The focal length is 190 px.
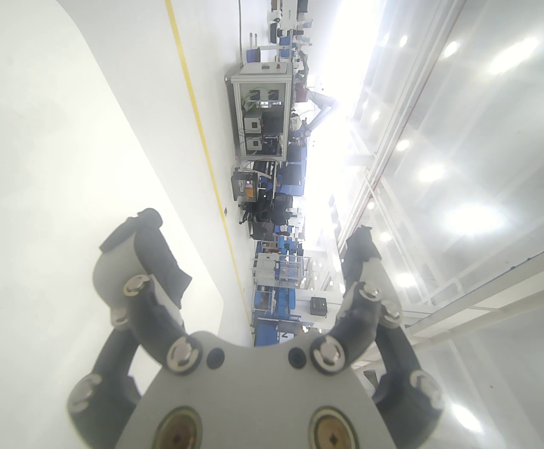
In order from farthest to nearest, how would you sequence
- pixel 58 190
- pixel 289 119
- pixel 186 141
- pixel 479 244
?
pixel 479 244
pixel 289 119
pixel 186 141
pixel 58 190

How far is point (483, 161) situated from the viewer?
11.848ft

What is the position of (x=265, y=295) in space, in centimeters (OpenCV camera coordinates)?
(12.8, 247.8, 644.9)

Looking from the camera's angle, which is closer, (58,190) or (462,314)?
(58,190)

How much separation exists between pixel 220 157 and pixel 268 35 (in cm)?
555.1

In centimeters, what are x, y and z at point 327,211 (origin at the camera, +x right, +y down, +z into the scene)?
(242.2, -40.1, 691.7)

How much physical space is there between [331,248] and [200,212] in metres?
5.94

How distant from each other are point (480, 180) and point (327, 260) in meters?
4.35

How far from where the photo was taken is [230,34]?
8.673ft

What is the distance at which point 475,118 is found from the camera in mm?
3727

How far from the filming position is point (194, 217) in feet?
6.46

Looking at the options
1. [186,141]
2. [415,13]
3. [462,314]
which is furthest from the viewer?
[415,13]

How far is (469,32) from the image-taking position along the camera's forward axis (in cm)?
385.9

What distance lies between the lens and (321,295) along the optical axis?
21.981 feet

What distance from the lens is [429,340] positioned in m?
4.93

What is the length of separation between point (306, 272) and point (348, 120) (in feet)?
18.50

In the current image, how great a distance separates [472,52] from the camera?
3.81m

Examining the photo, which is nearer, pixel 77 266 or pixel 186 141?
pixel 77 266

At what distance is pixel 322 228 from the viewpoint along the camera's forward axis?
7.03 meters

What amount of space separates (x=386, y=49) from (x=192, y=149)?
23.298ft

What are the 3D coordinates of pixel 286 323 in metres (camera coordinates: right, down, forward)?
(0.817, 3.278, 6.192)

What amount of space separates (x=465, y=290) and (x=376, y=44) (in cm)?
682.5
